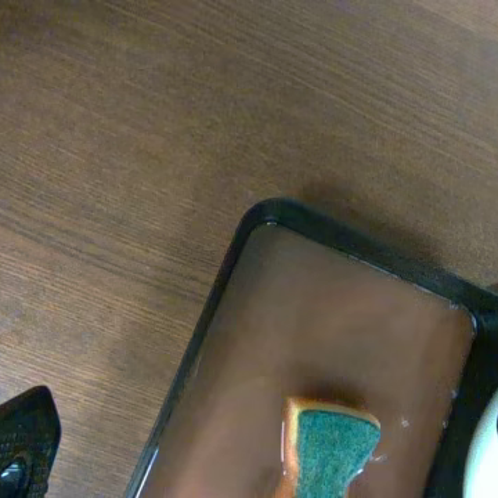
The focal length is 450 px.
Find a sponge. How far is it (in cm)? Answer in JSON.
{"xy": [331, 430], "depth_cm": 26.1}
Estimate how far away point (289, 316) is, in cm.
29.1
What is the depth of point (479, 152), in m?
0.335
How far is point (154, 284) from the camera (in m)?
0.281
